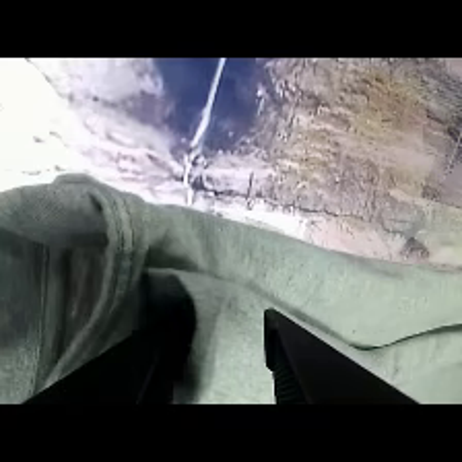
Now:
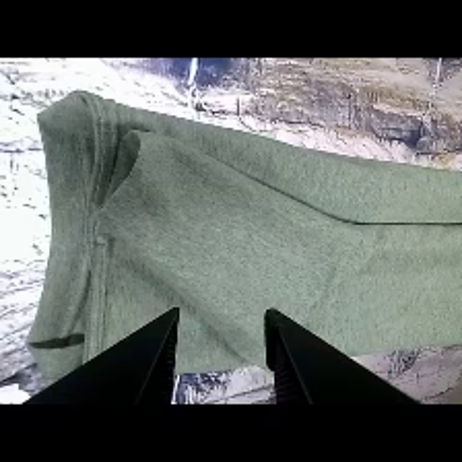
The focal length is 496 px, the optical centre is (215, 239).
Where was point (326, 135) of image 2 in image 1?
[338, 227]
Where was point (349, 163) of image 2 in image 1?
[358, 269]
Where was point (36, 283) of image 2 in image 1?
out of view
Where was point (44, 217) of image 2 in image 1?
out of view
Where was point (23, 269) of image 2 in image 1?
out of view
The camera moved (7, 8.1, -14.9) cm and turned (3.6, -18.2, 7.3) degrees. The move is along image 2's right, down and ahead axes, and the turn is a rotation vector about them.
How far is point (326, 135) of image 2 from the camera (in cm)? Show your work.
In image 1: (338, 227)
Lens distortion: small
Without the rotation = (338, 227) rotated by (-3.6, 18.2, -7.3) degrees = (525, 230)
Parallax in x = 525 − 326 = 199 px
Pixels from centre = 525 − 215 = 310 px
Depth = (focal length × move right − pixels from centre × move ahead) ÷ parallax = (496 × 7 − 310 × (-14.9)) ÷ 199 = (3472 − (-4619)) ÷ 199 = 8091 ÷ 199 = 40.7 cm
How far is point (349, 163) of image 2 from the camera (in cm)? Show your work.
In image 1: (358, 269)
Lens distortion: small
Without the rotation = (358, 269) rotated by (-3.6, 18.2, -7.3) degrees = (560, 275)
Parallax in x = 560 − 349 = 211 px
Pixels from centre = 560 − 215 = 345 px
Depth = (focal length × move right − pixels from centre × move ahead) ÷ parallax = (496 × 7 − 345 × (-14.9)) ÷ 211 = (3472 − (-5140.5)) ÷ 211 = 8612.5 ÷ 211 = 40.8 cm
